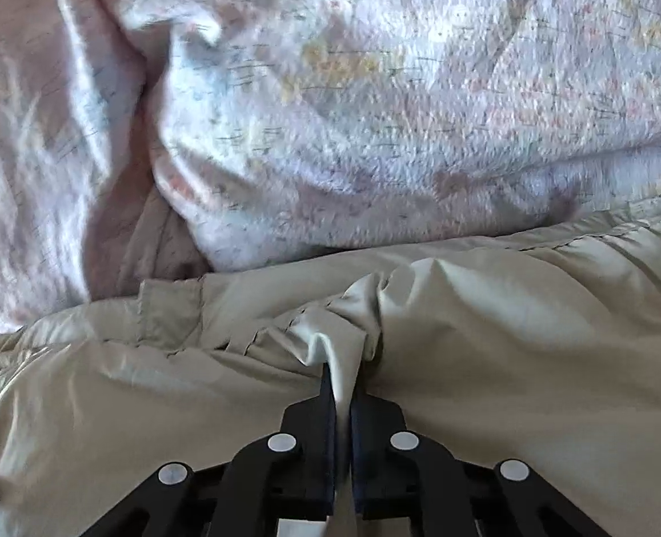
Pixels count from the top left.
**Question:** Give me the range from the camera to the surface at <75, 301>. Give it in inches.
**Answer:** 7.7 inches or so.

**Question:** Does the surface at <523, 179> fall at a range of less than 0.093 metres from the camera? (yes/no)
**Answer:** no

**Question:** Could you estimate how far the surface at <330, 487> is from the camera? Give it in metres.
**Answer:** 0.066 metres or so.

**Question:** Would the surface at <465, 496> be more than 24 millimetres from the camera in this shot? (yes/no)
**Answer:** yes

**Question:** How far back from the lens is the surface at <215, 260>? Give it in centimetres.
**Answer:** It's roughly 20.0 centimetres from the lens.

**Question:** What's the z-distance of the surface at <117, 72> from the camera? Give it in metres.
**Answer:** Roughly 0.134 metres from the viewpoint.

